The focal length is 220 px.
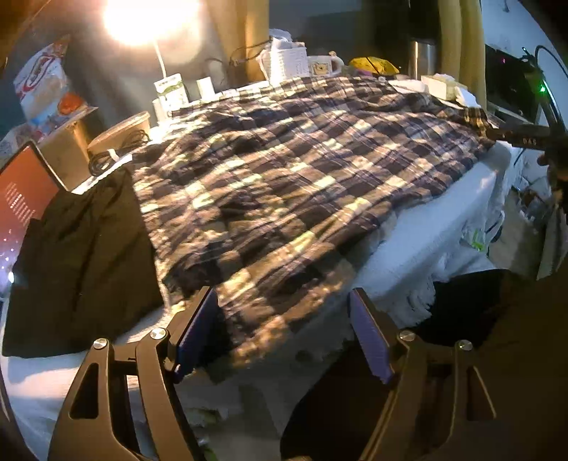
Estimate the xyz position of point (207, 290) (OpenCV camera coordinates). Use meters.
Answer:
(-0.037, 0.028, 0.100)

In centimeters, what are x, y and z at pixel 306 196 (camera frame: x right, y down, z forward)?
(1.6, -2.6, 14.8)

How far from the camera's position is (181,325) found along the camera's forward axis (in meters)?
0.075

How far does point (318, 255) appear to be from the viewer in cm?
11.1

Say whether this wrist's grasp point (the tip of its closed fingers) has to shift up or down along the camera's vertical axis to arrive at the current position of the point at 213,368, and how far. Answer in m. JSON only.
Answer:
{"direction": "down", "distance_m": 0.033}

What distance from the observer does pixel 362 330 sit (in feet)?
0.280

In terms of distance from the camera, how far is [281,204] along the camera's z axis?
14.5 cm

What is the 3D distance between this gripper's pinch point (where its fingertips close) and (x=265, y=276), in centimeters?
2.3

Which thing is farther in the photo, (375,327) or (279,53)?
(279,53)

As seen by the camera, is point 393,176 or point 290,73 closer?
point 393,176

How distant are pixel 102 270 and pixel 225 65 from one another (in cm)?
59.3

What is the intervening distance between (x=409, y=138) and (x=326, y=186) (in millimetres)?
119

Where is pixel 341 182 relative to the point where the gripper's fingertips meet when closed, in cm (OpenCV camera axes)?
(4.4, -7.2, 2.3)

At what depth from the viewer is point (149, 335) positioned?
0.065m

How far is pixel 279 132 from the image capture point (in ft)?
0.695

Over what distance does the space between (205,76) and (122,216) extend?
0.510 meters

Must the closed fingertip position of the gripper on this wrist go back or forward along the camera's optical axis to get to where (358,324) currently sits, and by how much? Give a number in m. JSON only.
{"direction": "back", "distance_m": 0.040}

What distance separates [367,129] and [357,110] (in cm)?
7.3

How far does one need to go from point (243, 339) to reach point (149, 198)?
0.151 m

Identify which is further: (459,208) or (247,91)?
(247,91)

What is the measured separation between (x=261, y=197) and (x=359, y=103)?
0.223 meters

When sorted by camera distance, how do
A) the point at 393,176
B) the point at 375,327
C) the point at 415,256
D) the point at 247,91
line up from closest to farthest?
the point at 375,327 < the point at 415,256 < the point at 393,176 < the point at 247,91

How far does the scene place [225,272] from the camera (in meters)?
0.118

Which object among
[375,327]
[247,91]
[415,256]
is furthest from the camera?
[247,91]

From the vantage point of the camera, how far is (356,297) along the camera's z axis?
0.317ft

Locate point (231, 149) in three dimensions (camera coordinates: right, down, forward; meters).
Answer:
(-0.050, -0.082, 0.198)

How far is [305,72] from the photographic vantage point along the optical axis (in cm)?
47.3
